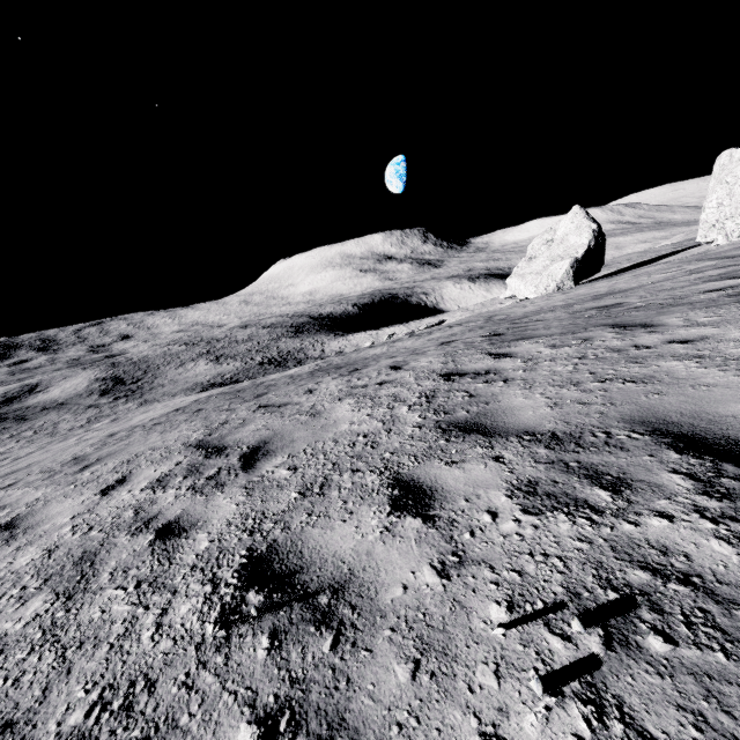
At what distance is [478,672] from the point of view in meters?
1.36

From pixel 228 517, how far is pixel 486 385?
330 centimetres

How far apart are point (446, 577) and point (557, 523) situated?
0.69 m

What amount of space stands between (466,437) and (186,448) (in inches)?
172

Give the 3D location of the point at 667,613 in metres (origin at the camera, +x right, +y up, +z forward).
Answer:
(1.13, -0.92, 1.40)

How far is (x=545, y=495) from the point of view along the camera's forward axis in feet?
7.44

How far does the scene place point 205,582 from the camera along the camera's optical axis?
2227 mm

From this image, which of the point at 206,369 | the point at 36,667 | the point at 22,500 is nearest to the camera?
the point at 36,667

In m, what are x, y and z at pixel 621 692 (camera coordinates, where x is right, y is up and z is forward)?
(0.81, -1.04, 1.20)

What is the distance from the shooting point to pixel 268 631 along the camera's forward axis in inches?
69.2

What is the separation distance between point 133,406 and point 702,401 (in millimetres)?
54030

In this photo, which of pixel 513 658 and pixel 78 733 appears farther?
pixel 78 733

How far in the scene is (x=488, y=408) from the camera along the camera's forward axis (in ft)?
12.8

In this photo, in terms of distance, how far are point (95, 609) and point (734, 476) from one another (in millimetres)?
3758

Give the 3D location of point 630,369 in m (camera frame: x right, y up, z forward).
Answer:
(2.83, 0.01, 4.02)

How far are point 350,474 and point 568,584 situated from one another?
1.87 metres

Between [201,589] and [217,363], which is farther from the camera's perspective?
[217,363]

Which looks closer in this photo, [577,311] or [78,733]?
[78,733]

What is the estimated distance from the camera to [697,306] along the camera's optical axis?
5.88 metres

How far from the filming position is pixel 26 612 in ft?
7.91

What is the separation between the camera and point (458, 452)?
3.10 m

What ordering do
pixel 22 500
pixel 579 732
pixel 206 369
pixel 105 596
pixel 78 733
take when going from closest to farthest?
1. pixel 579 732
2. pixel 78 733
3. pixel 105 596
4. pixel 22 500
5. pixel 206 369

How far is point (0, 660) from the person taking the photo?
6.60ft
